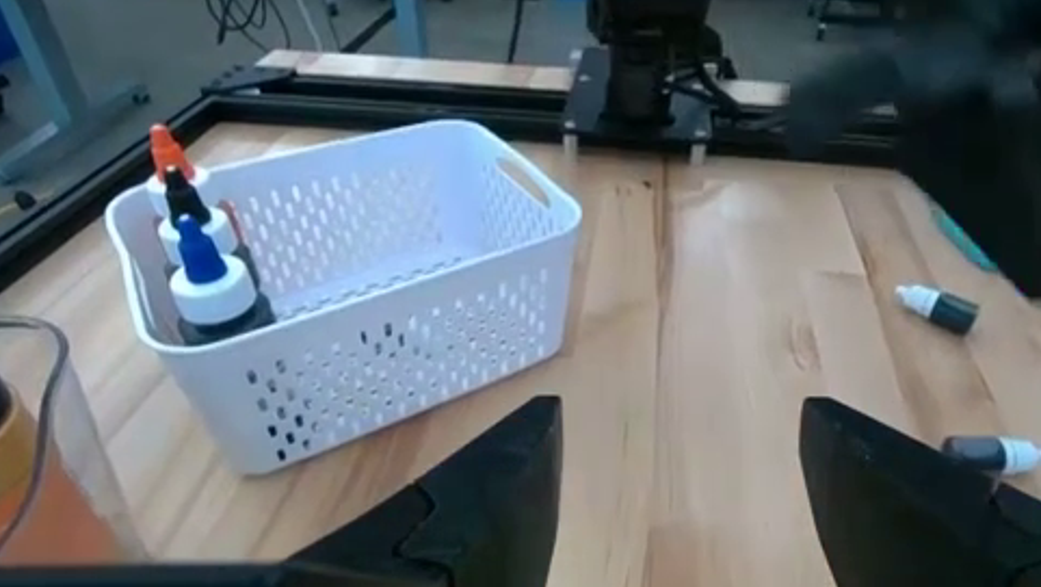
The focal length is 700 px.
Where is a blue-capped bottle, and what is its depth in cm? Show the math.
Pixel: (219, 304)
Endpoints: (191, 217), (231, 337)
Span in pixels = √((231 − 191)² + (337 − 217)²) = 126 px
Actual span ≈ 4.7 cm
Distance = focal length × actual span / span in pixels = 700 × 4.7 / 126 = 26.1 cm
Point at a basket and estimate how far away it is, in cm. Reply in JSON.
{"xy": [412, 228], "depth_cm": 43.7}
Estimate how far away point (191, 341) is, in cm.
26.9
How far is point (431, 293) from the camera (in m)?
0.298
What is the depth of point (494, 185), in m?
0.393
